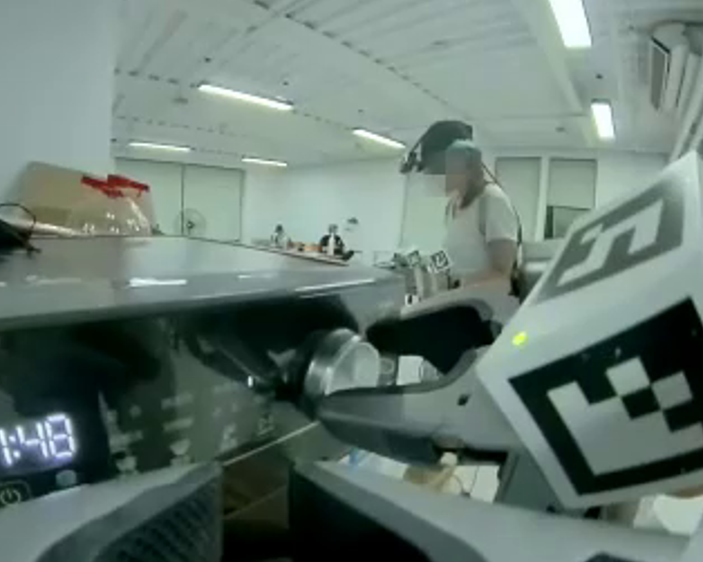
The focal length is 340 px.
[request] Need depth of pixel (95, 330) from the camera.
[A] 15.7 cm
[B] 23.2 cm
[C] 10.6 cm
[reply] C
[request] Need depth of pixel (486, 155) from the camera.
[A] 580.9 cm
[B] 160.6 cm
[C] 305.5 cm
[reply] A
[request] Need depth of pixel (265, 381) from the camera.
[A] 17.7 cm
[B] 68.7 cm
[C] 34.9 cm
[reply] A
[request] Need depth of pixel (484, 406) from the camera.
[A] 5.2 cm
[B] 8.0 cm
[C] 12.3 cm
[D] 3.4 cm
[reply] C
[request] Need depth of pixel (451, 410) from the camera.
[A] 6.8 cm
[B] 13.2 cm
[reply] B
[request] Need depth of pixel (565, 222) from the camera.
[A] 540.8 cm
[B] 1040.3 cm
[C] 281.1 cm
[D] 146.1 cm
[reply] A
